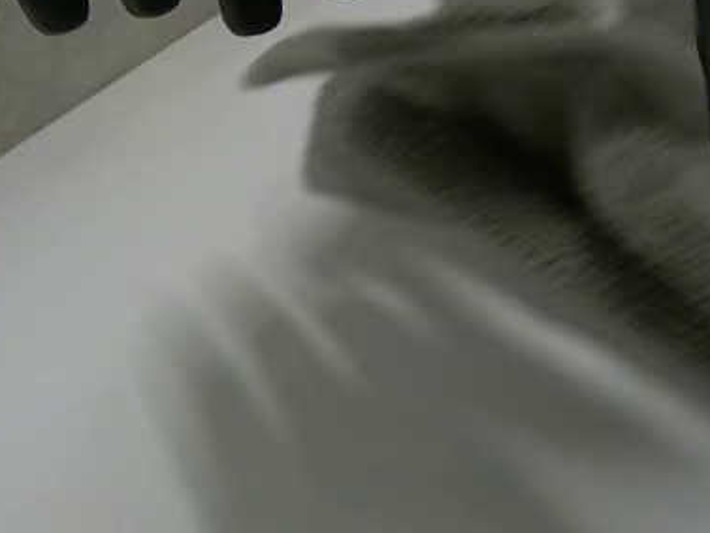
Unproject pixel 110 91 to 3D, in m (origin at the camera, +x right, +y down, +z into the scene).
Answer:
(-0.201, -0.145, 0.604)

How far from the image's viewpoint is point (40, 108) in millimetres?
623

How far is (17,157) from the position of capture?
22.88 inches

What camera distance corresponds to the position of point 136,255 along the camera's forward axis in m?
0.325

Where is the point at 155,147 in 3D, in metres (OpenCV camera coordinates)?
(-0.114, -0.068, 0.423)

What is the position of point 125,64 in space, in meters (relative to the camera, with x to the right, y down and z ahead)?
(-0.201, -0.177, 0.640)

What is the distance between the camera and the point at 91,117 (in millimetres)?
565

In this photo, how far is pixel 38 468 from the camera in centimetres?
24.6

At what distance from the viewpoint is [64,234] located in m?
0.383

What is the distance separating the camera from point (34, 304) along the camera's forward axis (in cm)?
33.4

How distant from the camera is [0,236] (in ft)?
1.416

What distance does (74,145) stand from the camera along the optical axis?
51.7 centimetres

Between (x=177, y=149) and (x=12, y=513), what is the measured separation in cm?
21.6
